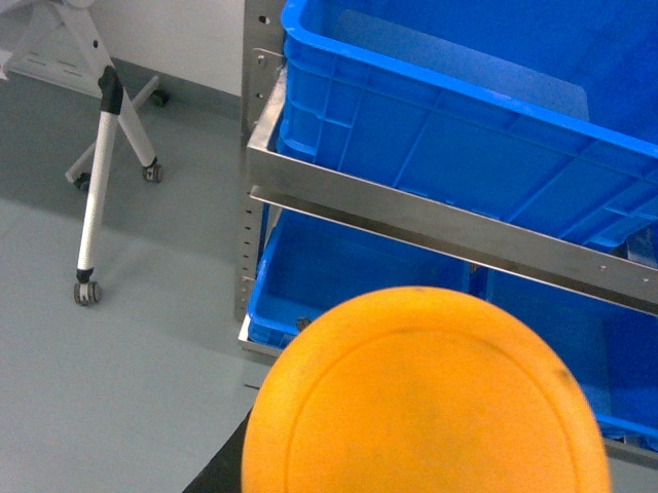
Estimate the camera's range to the spot at column 351, row 332. Roughly is fine. Write numbers in words.
nine centimetres
How far is the spot at column 596, row 138 from me, looking through this camera? Roughly is fine. Write numbers in words.
thirty-three centimetres
I'd like to know which is nearer the camera: the spot at column 485, row 319 or the spot at column 519, row 177.
the spot at column 485, row 319
How far into the scene is the spot at column 607, row 230, counting from the camera? Roughly is fine. Write numbers in words.
forty-three centimetres
Straight-line distance, the spot at column 607, row 230 to the spot at column 351, row 332? Roughly is fine. Write numbers in words.
forty-five centimetres
